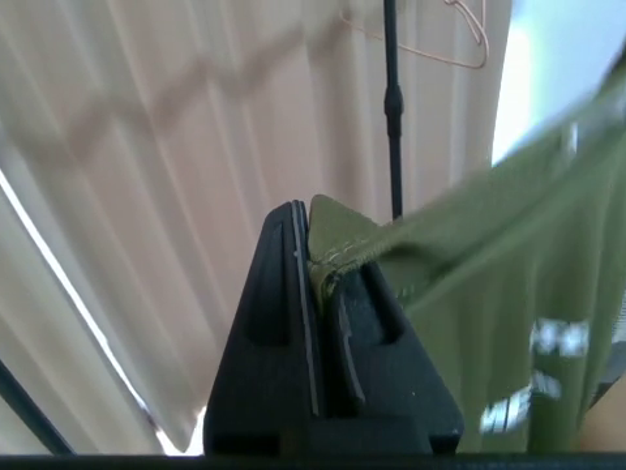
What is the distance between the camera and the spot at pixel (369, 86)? approx. 105.7cm
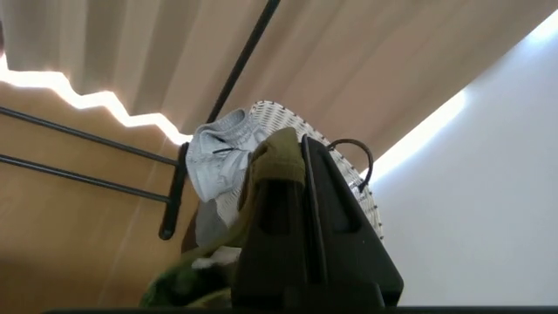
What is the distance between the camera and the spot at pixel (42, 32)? approx. 82.6cm
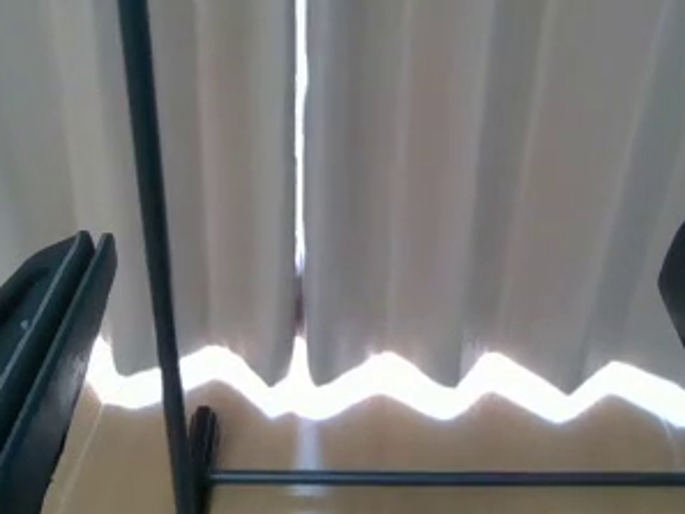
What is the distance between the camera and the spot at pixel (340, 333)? approx. 108.7cm
